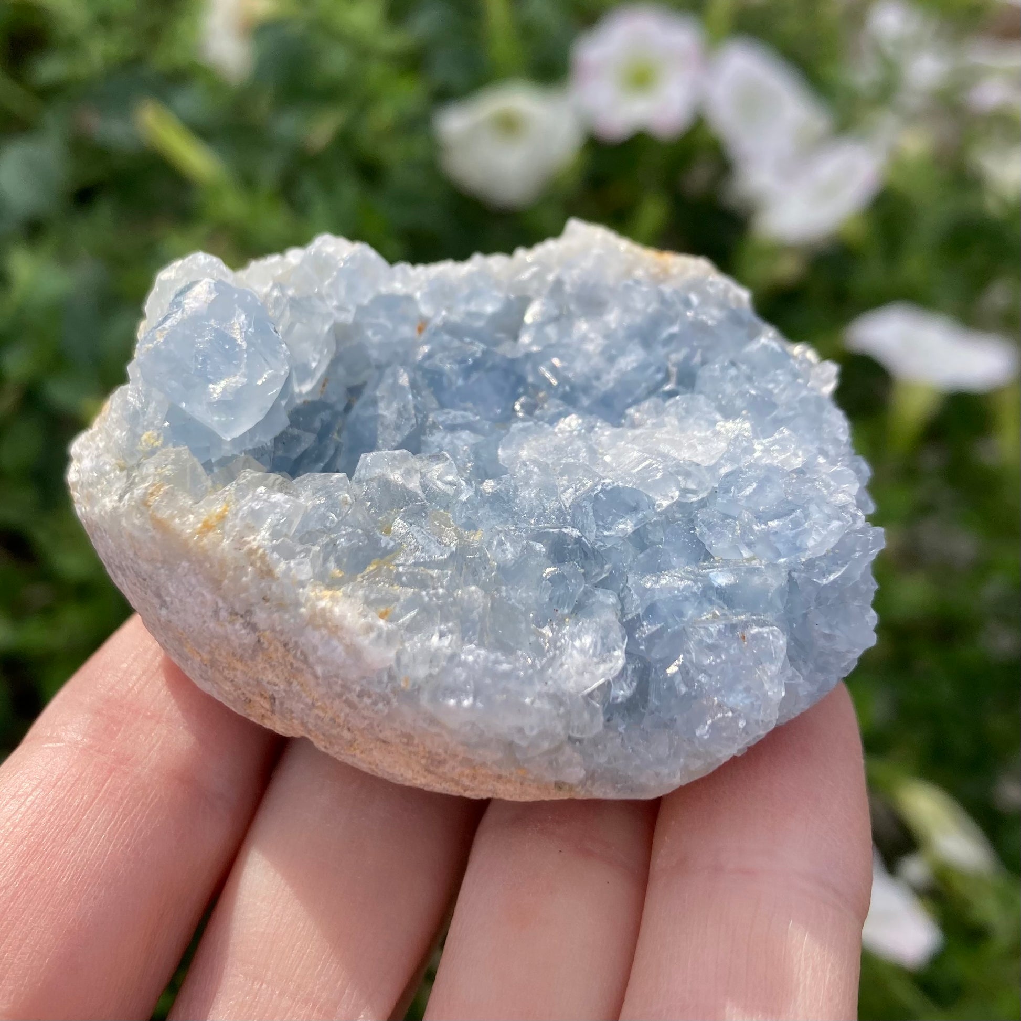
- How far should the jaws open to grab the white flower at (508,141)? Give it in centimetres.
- For the white flower at (508,141), the width is 4.5 cm.
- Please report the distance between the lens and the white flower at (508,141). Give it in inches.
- Along the camera's viewing axis, the white flower at (508,141) is 19.5 in out.
